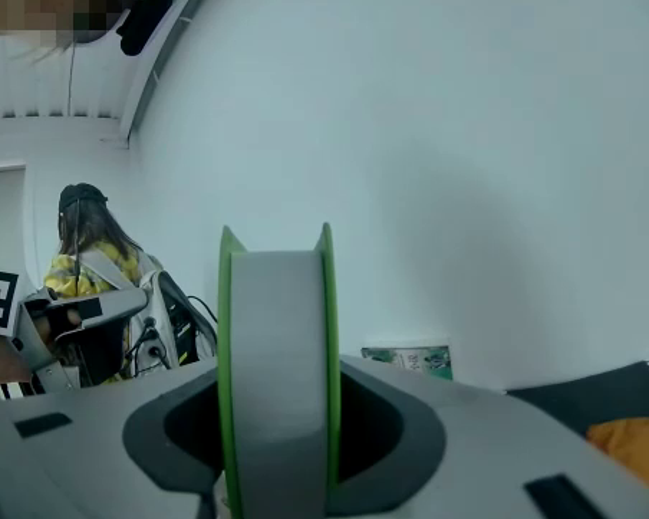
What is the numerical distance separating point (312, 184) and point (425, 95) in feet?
1.151

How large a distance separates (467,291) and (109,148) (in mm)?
2658

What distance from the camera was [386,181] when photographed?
18.76 inches

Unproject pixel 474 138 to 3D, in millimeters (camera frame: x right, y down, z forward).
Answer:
(305, -232, 366)

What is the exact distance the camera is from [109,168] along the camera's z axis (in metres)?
1.290

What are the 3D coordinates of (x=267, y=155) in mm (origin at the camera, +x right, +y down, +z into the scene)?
(-176, -339, 646)

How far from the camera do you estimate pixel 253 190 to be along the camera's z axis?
70.6 cm

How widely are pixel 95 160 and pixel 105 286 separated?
1928 millimetres

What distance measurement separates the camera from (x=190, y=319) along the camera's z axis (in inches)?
24.04

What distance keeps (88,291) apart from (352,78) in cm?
84.6

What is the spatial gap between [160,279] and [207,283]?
0.454 meters

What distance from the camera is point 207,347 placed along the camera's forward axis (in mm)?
667

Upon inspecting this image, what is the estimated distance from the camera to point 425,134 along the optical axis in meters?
0.413

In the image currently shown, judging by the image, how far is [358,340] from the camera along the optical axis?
57.7cm

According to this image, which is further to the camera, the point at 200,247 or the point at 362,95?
the point at 200,247

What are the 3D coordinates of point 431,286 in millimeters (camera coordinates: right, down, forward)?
(234, 59, 461)

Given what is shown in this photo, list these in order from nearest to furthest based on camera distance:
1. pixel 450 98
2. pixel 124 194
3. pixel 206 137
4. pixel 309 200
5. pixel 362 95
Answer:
pixel 450 98 < pixel 362 95 < pixel 309 200 < pixel 206 137 < pixel 124 194

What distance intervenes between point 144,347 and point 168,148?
1.235 metres

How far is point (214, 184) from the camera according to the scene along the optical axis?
0.820 metres

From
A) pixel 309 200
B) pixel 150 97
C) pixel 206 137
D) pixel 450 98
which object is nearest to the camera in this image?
pixel 450 98

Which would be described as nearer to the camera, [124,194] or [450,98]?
[450,98]

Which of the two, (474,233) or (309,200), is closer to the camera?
(474,233)

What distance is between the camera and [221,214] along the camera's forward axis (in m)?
0.818
